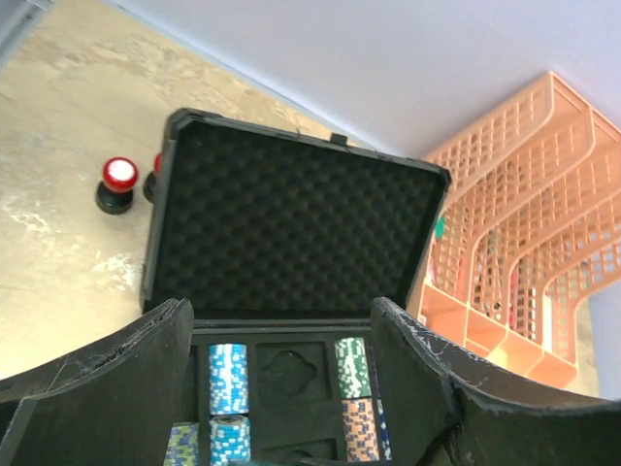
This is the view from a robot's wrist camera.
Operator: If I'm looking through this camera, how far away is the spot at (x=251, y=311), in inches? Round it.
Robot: 19
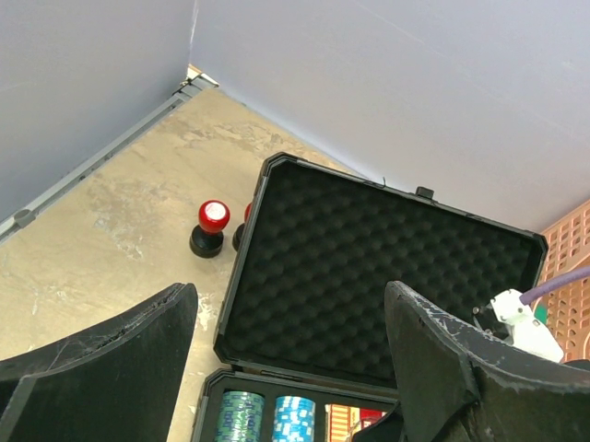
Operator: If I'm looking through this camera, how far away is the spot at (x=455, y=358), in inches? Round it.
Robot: 3
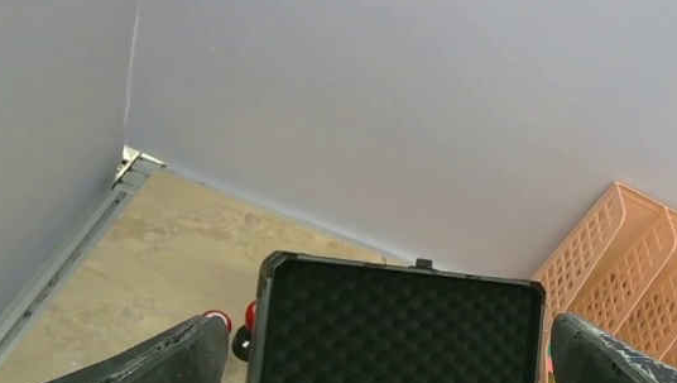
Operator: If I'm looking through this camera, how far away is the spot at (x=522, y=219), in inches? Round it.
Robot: 31
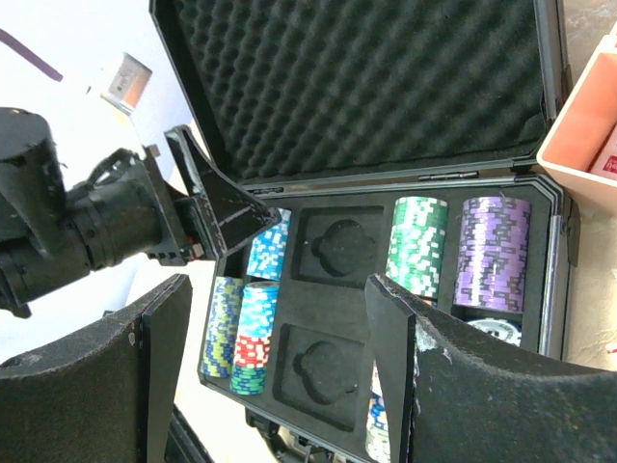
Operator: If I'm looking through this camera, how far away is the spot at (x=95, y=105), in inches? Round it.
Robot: 11
